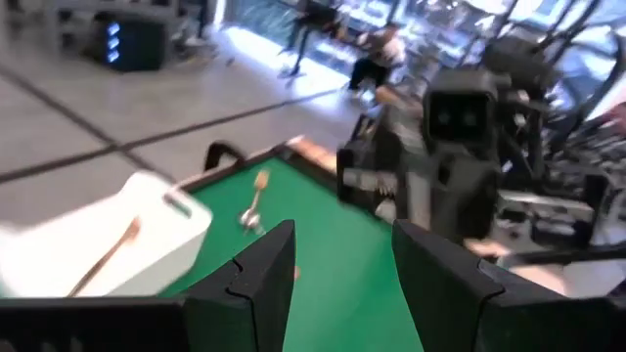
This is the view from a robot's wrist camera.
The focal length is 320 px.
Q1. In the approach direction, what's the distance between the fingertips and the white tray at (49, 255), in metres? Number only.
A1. 0.22

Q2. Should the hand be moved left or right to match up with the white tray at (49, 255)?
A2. left

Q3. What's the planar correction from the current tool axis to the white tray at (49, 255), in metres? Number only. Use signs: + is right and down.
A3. [-0.32, 0.15]

